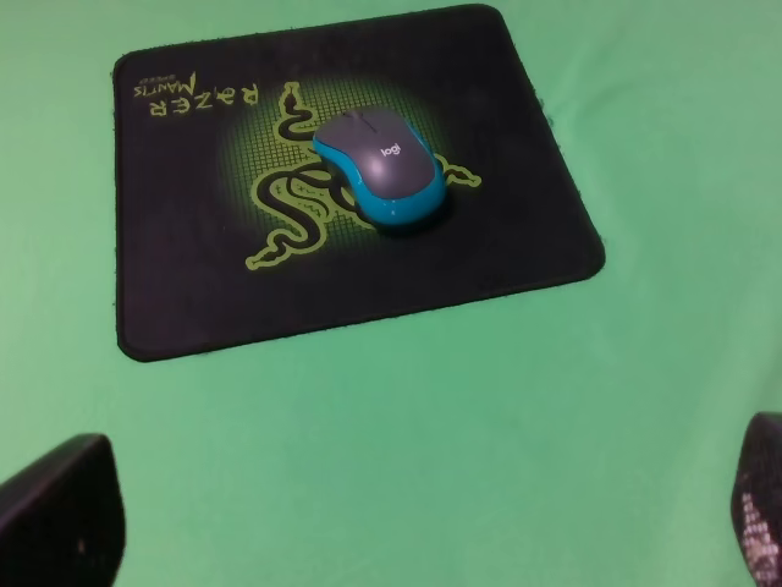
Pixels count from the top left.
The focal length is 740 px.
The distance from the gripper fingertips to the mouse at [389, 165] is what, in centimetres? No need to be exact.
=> I estimate 31cm.
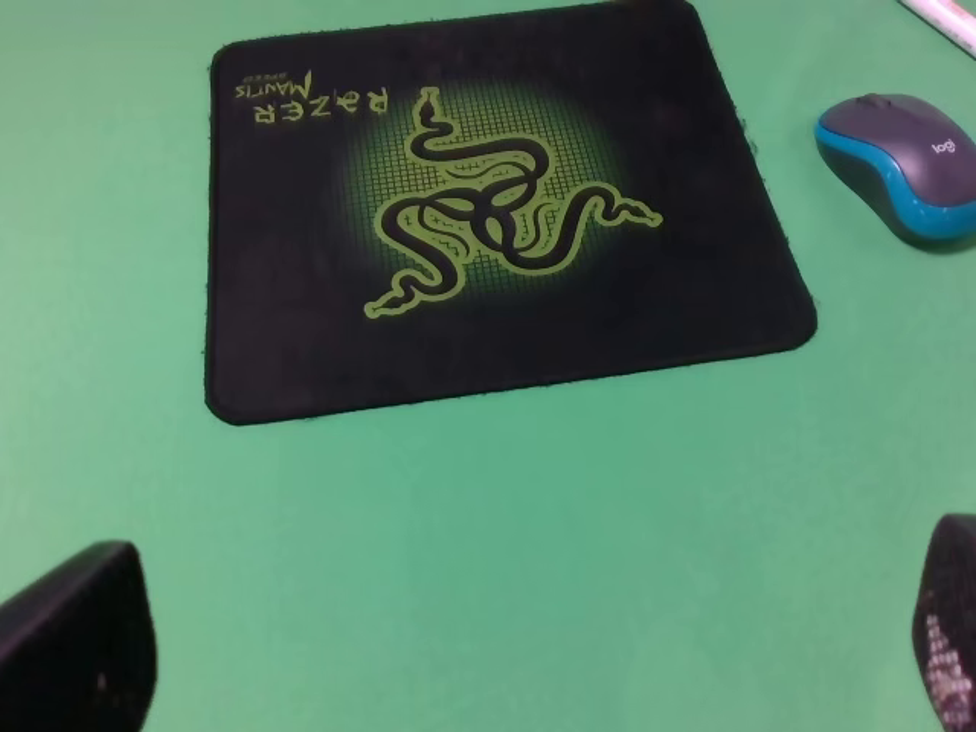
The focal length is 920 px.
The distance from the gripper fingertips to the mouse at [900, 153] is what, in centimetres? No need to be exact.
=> I estimate 38cm.
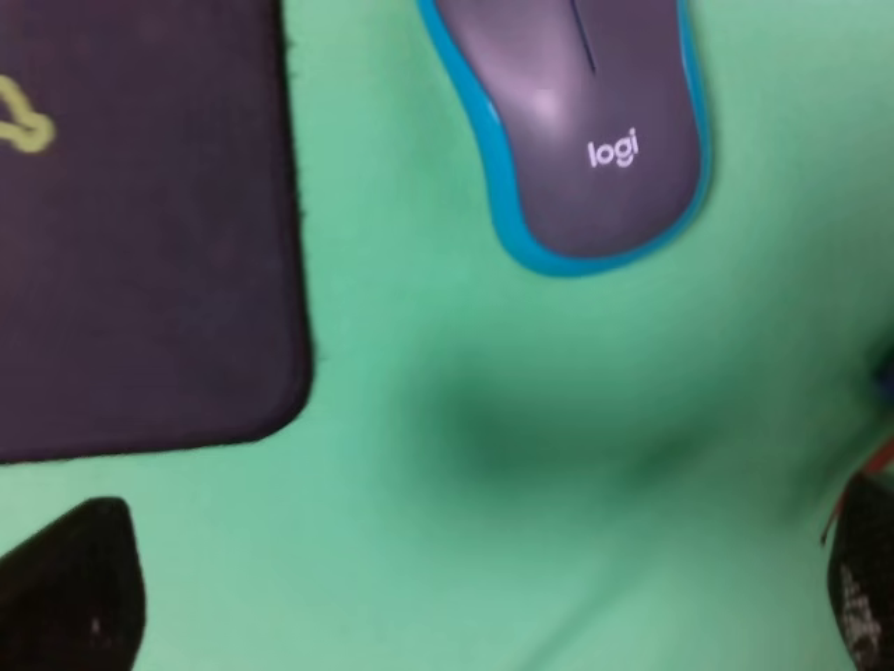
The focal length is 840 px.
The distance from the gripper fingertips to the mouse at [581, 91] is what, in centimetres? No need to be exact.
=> I estimate 10cm.
